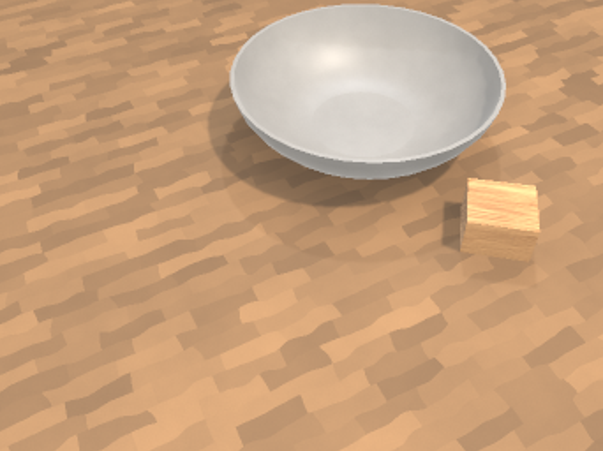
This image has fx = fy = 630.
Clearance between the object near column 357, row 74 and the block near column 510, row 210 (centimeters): 1.7 centimetres
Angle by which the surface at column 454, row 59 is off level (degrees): 55 deg
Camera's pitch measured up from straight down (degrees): 42 deg
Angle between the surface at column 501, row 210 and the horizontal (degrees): 0 deg
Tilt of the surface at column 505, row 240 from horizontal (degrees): 90 deg
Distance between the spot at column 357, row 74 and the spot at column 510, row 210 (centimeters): 19.6 centimetres
